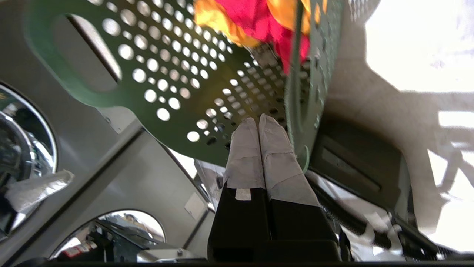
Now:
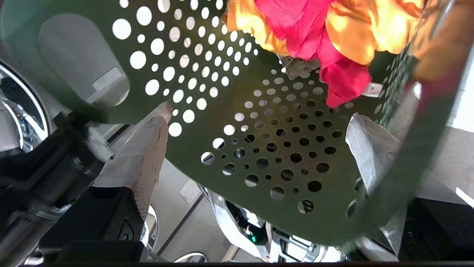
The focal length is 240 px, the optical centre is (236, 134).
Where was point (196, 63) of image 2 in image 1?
[176, 58]
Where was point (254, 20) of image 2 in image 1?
[216, 14]
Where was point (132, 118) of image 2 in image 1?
[124, 102]
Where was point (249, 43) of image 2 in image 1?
[221, 42]
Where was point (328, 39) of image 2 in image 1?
[271, 15]
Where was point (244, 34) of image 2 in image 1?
[216, 34]
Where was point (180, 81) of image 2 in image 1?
[163, 72]
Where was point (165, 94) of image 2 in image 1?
[150, 82]
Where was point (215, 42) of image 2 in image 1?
[190, 40]
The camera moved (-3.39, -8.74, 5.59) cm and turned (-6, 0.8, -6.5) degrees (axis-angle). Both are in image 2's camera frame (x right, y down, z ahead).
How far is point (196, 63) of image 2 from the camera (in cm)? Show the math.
Match in image 1: (176, 58)
Lens distortion: small
Corrected for the turn = (176, 58) rotated by (6, -0.8, 6.5) degrees = (181, 22)
Parallax in y = 22 - 63 = -41 px
Pixels from centre = 22 - 134 = -112 px
Depth = (focal length * move down - pixels from centre * move ahead) / parallax = (240 * (-8.74) - (-112) * 5.59) / (-41) = (-2097.6 - (-626.08)) / (-41) = -1471.52 / (-41) = 35.9 cm
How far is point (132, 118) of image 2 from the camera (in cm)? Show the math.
Match in image 1: (124, 102)
Lens distortion: small
Corrected for the turn = (124, 102) rotated by (6, -0.8, 6.5) degrees = (123, 63)
Parallax in y = 63 - 118 = -55 px
Pixels from centre = 63 - 134 = -71 px
Depth = (focal length * move down - pixels from centre * move ahead) / parallax = (240 * (-8.74) - (-71) * 5.59) / (-55) = (-2097.6 - (-396.89)) / (-55) = -1700.71 / (-55) = 30.9 cm
